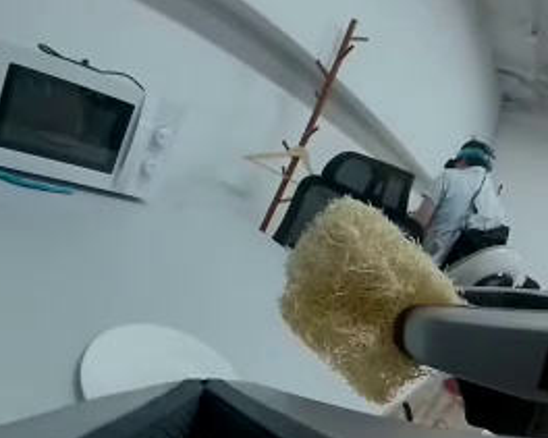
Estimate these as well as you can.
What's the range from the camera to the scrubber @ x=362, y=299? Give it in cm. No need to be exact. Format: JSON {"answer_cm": 14}
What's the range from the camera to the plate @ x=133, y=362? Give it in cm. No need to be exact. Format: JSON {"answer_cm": 25}
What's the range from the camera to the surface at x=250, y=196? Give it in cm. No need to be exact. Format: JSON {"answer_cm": 160}
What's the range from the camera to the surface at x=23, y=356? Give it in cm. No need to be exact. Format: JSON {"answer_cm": 19}
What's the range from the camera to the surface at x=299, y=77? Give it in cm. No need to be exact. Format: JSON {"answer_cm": 152}
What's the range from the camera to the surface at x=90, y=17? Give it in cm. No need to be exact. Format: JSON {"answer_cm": 82}
